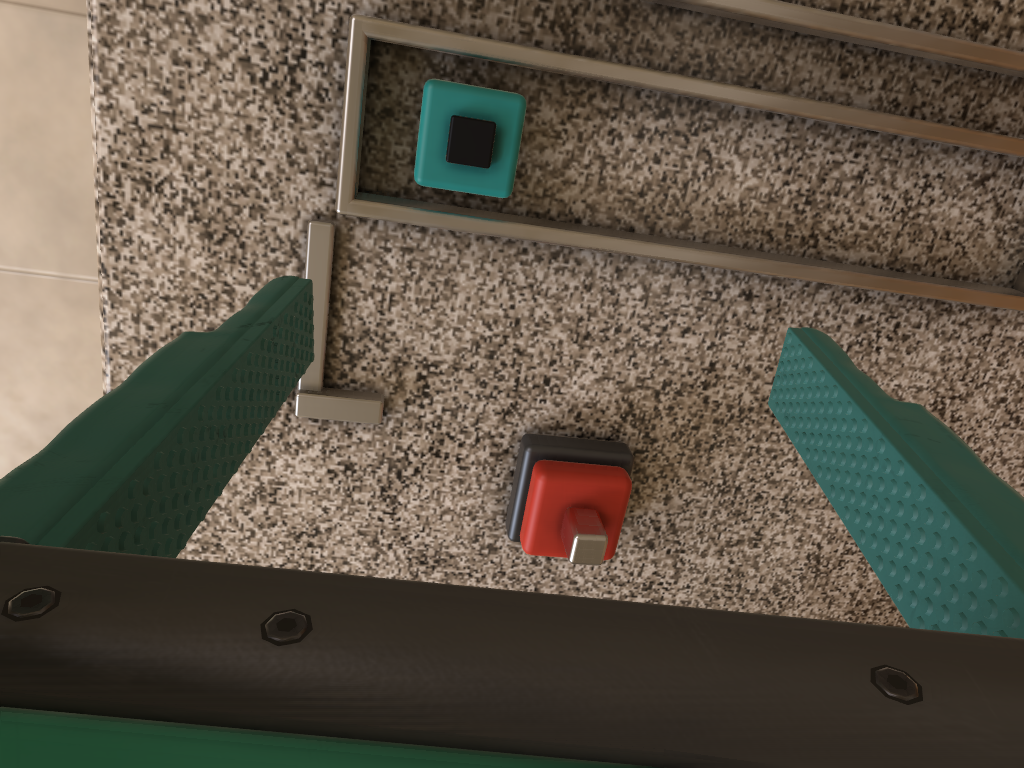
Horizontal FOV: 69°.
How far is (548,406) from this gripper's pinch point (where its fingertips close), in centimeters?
38.6

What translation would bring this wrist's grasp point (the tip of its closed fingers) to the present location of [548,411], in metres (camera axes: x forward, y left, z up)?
(0.386, -0.019, -0.033)

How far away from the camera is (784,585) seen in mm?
692

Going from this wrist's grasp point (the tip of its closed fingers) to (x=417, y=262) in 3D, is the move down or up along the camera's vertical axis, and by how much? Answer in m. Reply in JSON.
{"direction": "up", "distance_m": 0.076}

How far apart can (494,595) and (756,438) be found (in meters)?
0.586

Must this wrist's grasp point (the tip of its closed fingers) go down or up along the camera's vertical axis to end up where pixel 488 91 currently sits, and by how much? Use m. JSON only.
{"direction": "up", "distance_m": 0.167}

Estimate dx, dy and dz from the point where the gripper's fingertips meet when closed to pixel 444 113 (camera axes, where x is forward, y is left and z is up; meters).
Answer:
(0.248, 0.051, 0.153)

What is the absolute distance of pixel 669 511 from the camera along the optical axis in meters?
0.645

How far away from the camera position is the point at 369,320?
54.8 cm

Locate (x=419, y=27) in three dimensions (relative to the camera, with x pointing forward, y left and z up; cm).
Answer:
(45.1, 5.6, 21.5)

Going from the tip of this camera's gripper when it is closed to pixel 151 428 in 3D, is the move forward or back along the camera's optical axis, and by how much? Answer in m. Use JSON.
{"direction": "back", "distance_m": 0.085}

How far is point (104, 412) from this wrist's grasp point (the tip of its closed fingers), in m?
0.115

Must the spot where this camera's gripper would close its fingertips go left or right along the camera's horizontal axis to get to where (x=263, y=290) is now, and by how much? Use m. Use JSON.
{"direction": "left", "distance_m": 0.072}

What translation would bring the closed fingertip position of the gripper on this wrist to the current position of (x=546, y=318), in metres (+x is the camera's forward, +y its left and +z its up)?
(0.355, -0.016, 0.038)

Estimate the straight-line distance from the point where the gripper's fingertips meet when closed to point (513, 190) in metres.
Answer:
0.339

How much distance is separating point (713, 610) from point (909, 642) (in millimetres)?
20

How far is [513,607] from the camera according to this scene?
0.251 feet

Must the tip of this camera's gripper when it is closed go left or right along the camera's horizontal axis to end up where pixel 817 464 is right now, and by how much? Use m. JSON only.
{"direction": "right", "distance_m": 0.062}

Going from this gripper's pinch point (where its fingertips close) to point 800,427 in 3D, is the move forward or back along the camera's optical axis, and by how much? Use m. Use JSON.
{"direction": "back", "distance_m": 0.020}

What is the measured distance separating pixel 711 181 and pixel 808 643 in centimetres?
50.4
